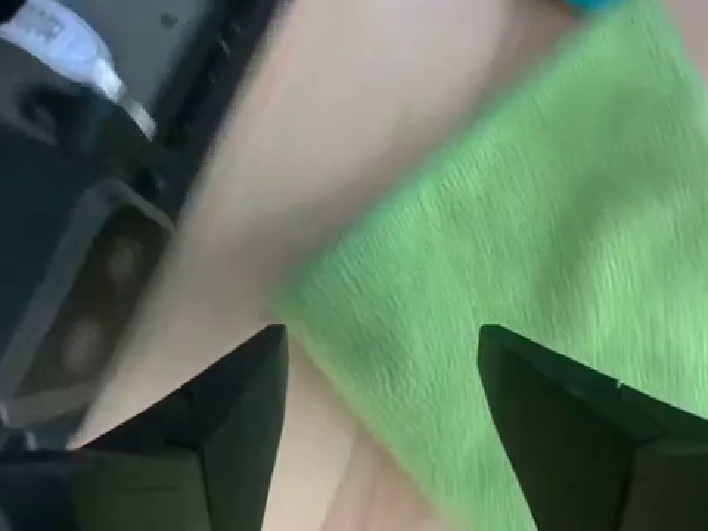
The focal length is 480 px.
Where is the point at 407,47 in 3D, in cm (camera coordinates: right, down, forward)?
(1.6, -6.6, 14.5)

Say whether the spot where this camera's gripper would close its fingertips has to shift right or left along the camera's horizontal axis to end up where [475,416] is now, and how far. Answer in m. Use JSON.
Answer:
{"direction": "right", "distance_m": 0.026}

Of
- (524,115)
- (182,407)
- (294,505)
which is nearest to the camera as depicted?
(182,407)

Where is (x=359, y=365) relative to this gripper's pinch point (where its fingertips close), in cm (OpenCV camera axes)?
(-0.8, 1.0, 2.6)

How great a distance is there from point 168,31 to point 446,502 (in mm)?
153

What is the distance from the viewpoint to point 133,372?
0.124 m

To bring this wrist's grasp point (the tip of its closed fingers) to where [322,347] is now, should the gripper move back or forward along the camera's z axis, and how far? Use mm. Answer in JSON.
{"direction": "forward", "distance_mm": 24}

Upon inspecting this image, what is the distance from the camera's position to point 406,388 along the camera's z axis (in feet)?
0.448

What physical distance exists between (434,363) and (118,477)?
109 millimetres

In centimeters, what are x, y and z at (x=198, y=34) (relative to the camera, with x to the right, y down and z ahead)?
(-4.4, -6.5, 13.3)

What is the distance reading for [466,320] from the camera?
0.463 ft

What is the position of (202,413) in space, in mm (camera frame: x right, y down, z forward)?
(-20, 20, 65)

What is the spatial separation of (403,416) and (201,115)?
0.101m

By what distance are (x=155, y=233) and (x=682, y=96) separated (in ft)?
0.563

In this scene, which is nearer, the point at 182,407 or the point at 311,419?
the point at 182,407

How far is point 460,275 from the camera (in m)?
0.142

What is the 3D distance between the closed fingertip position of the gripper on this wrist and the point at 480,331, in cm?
4.2

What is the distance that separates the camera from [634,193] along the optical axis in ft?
0.507

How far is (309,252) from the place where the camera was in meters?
0.135

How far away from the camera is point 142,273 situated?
0.103 m

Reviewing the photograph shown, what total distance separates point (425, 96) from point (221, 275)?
8.0cm

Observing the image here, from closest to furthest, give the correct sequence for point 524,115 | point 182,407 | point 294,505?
point 182,407, point 294,505, point 524,115

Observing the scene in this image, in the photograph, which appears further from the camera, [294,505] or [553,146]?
[553,146]

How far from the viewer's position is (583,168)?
0.152 m

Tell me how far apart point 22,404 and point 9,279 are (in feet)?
0.070

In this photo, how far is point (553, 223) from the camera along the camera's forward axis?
149mm

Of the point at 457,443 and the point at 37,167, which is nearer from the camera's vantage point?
the point at 37,167
